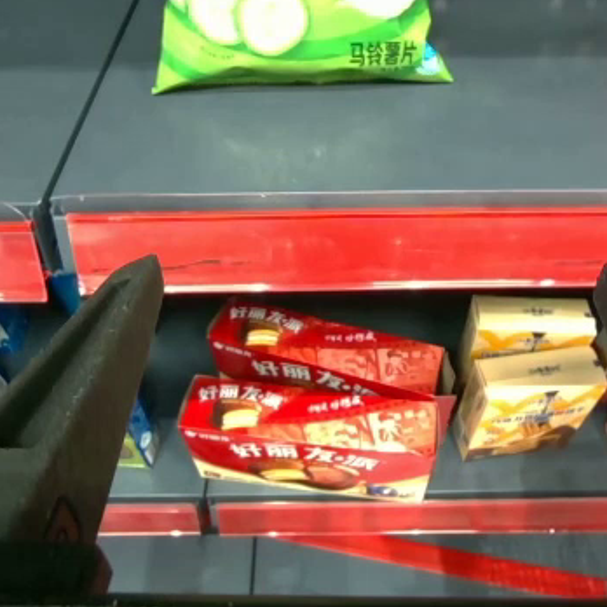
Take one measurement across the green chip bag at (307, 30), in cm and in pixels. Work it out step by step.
Physical size: about 14.8 cm
Endpoints: (162, 37), (427, 26)
Size in the image = sqrt((427 - 162)^2 + (37 - 26)^2) = 265 px
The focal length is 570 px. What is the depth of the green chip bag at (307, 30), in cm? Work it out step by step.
Distance from the camera = focal length * physical size / size in the image = 570 * 14.8 / 265 = 31.8 cm
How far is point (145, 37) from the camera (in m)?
0.382
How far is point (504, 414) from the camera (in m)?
0.545
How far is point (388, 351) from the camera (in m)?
0.572
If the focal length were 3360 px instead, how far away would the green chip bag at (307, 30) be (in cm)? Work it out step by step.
Distance from the camera = focal length * physical size / size in the image = 3360 * 14.8 / 265 = 187.7 cm
